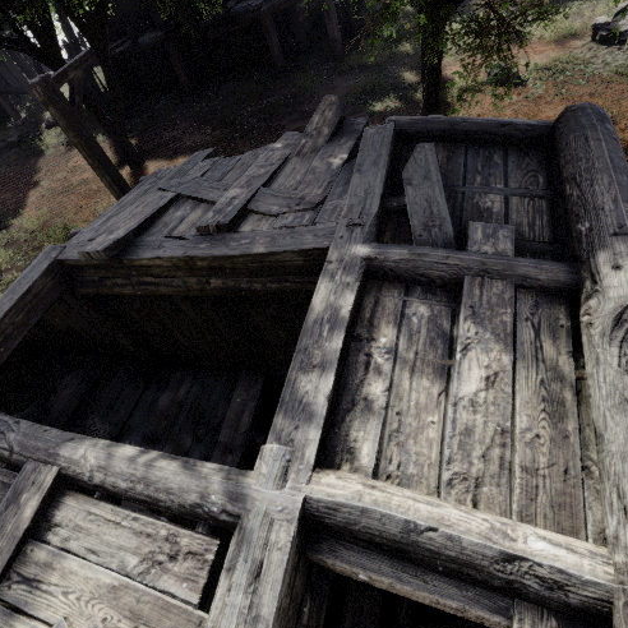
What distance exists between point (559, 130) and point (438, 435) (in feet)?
11.9

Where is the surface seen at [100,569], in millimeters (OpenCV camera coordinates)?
(-1520, 1798, 2902)

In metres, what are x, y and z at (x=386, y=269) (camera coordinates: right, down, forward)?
(0.65, -0.42, 3.82)

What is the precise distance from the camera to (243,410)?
22.2ft

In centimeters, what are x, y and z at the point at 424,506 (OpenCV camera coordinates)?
(68, 118, 269)

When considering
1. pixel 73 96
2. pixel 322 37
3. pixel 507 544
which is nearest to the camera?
pixel 507 544

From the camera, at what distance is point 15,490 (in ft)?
11.0

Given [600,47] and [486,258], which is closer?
[486,258]

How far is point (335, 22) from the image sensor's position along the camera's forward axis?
48.0ft

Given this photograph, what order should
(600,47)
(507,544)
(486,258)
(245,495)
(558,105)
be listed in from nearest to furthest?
(507,544)
(245,495)
(486,258)
(558,105)
(600,47)

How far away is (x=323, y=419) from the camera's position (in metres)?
3.02

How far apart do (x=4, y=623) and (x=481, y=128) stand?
6293 mm

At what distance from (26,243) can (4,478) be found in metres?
11.9

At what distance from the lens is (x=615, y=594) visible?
2385 mm

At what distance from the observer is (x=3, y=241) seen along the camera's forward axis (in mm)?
13069

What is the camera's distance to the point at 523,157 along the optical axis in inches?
185

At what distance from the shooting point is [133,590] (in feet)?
9.10

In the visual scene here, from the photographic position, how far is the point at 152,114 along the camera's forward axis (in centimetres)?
1707

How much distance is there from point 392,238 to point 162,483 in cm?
302

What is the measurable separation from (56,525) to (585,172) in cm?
542

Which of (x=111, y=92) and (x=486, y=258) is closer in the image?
(x=486, y=258)

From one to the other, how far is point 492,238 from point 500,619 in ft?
9.20

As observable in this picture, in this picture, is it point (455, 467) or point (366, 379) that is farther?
point (366, 379)
